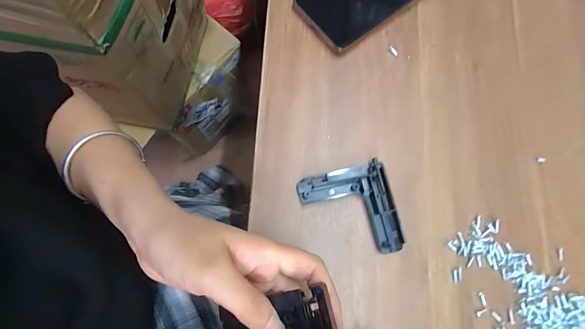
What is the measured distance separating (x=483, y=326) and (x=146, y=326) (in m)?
0.282

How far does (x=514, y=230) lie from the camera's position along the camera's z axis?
0.264 meters

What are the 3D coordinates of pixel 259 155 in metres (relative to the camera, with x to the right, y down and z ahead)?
(-0.030, -0.008, 0.273)

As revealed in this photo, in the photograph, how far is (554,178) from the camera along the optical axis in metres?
0.277

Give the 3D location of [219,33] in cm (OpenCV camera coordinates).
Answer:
(-17.7, -31.7, 74.2)

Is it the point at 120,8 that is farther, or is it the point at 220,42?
the point at 220,42

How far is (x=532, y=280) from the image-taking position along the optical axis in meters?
0.253

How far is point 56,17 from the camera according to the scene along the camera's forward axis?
335mm

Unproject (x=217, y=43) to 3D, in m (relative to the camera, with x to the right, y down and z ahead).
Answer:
(-0.182, -0.292, 0.739)

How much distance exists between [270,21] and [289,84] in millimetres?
67

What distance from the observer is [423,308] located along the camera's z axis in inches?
9.75

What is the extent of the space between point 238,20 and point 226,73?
32.4 cm

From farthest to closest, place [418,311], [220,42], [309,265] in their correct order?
1. [220,42]
2. [418,311]
3. [309,265]

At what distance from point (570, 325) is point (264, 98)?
0.315m

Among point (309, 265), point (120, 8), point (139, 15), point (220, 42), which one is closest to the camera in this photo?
point (309, 265)

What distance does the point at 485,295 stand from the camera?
0.823 ft

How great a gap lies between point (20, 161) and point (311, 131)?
8.81 inches

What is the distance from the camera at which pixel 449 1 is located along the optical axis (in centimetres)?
31.5

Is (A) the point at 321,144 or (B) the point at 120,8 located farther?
(B) the point at 120,8

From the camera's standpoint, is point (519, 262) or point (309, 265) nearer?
point (309, 265)

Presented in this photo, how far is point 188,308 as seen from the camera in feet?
1.176

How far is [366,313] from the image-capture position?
246 millimetres

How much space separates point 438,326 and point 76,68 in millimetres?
535
